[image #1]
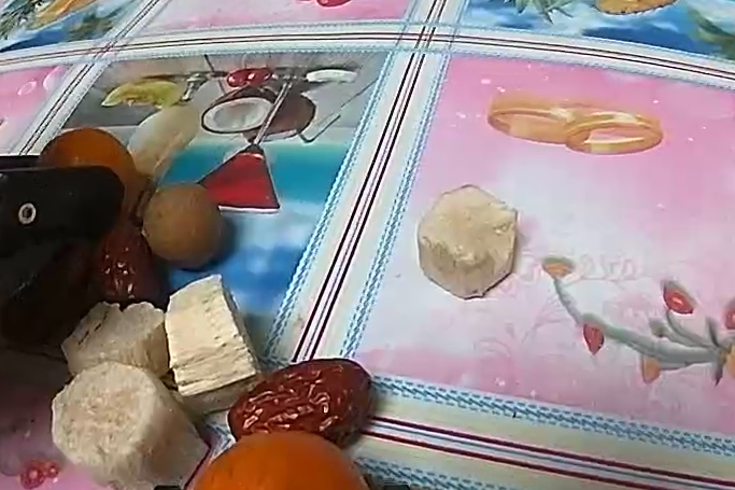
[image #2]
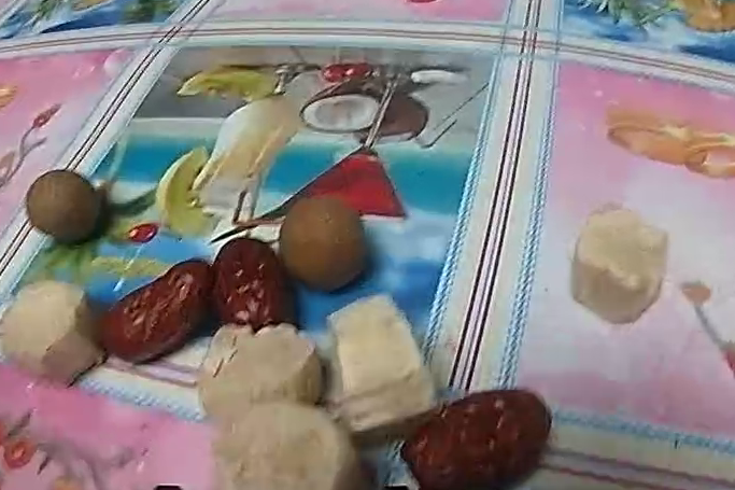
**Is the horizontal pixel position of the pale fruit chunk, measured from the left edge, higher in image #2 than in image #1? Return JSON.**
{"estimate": "yes"}

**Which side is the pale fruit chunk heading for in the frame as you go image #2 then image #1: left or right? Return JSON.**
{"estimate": "left"}

